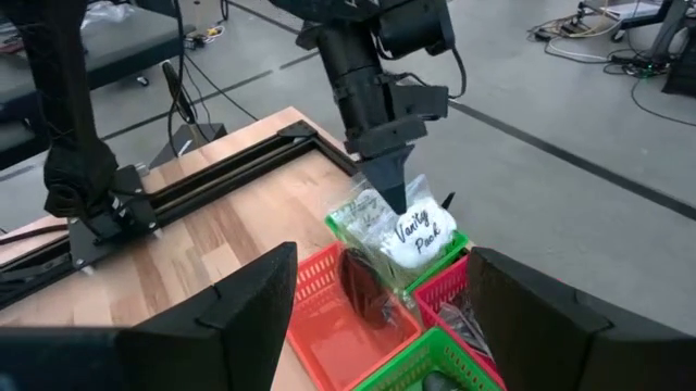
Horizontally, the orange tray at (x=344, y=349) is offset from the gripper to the left.
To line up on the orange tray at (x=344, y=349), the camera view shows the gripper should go down.
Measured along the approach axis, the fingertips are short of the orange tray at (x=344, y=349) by 8.5 in.
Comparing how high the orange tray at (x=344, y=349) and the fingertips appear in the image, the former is lower.
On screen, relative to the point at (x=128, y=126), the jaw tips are lower.
